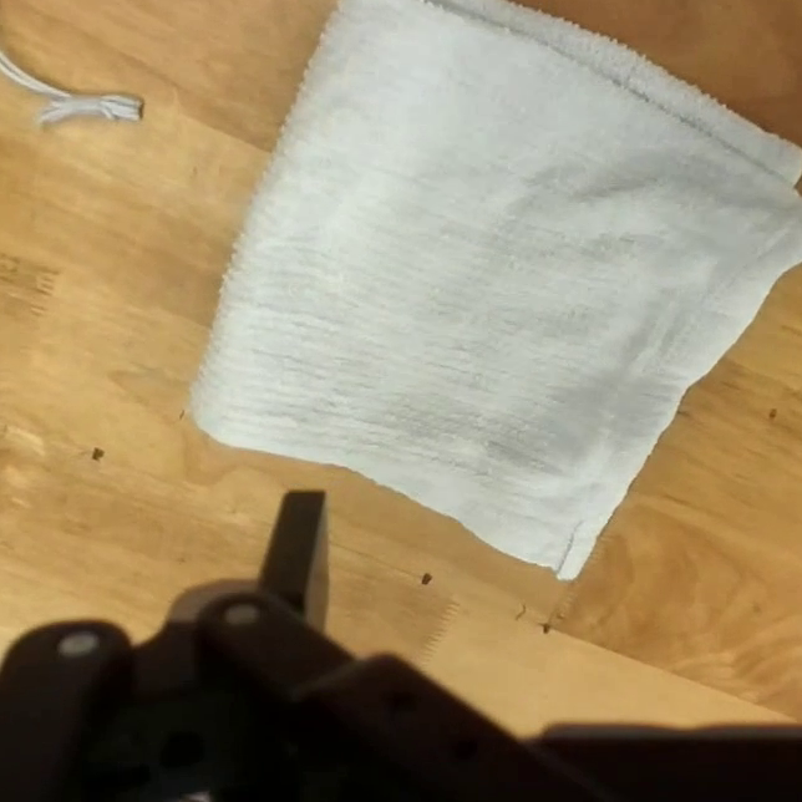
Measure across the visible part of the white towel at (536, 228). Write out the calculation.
Physical size: about 20.3 cm
Endpoints: (419, 502), (616, 43)
Apparent size = sqrt((616 - 419)^2 + (502 - 43)^2) = 499 px
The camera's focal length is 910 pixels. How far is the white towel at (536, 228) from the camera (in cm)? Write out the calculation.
Depth = focal length * physical size / apparent size = 910 * 20.3 / 499 = 37.0 cm
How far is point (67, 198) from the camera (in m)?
0.362
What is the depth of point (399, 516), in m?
0.422
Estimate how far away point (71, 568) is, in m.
0.430
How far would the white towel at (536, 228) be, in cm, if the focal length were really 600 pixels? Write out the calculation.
Depth = focal length * physical size / apparent size = 600 * 20.3 / 499 = 24.4 cm
